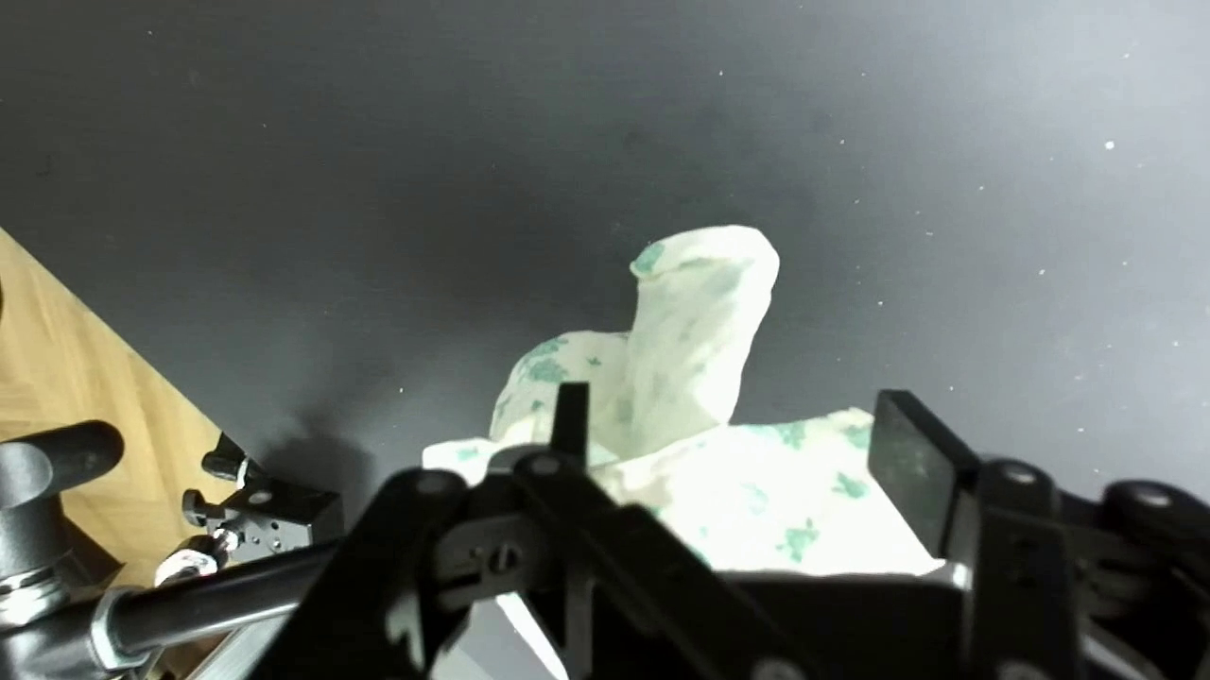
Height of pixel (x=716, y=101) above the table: 0 centimeters
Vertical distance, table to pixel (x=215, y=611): 20 centimeters
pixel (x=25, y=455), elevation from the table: 22 centimeters
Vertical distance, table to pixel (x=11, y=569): 22 centimeters
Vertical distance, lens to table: 36 centimeters
